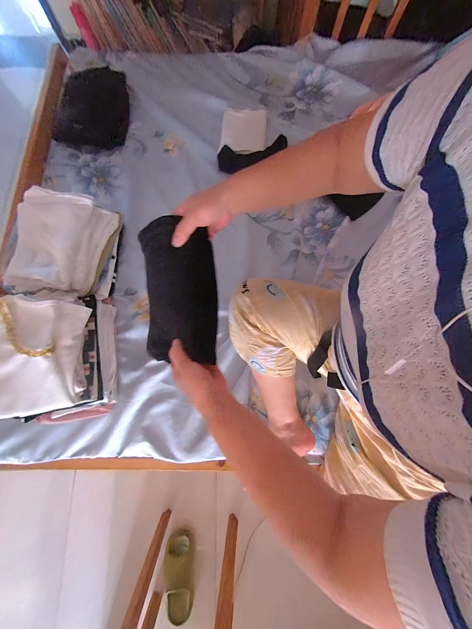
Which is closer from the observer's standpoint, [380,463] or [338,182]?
[338,182]

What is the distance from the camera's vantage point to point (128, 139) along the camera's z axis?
0.709m

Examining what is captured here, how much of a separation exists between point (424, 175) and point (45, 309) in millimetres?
641

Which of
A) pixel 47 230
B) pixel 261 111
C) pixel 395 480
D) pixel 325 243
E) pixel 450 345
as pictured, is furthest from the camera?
pixel 261 111

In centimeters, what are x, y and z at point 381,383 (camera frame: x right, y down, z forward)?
(17.0, 8.1, 23.2)

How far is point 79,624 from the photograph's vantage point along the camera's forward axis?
0.836m

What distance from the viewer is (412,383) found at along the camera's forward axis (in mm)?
203

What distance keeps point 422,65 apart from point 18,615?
2725mm

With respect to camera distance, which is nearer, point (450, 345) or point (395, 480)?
point (450, 345)

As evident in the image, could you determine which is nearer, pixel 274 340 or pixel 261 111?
pixel 274 340

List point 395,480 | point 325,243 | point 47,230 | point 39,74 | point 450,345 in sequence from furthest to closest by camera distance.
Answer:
point 39,74 → point 325,243 → point 47,230 → point 395,480 → point 450,345

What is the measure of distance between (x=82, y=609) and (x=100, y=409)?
44.70 inches

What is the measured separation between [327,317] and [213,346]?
267 mm

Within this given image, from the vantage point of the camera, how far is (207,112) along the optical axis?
74.4 cm

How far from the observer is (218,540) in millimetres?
910

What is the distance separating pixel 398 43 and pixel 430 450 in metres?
1.352

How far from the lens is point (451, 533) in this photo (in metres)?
0.144

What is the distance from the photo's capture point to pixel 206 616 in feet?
2.705

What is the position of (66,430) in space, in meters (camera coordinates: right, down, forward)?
(-0.452, 0.309, 0.528)

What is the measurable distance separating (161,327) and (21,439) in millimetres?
555

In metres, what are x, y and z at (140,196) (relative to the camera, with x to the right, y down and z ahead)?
(-0.331, -0.411, 0.688)

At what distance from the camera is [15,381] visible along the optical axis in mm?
411

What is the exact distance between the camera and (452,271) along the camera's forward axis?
178 mm
